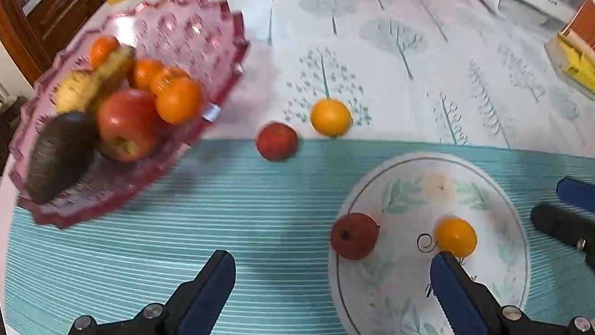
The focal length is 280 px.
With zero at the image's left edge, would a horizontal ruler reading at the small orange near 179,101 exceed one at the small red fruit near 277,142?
no
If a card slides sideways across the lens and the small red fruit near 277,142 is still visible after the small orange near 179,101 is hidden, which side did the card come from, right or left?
left
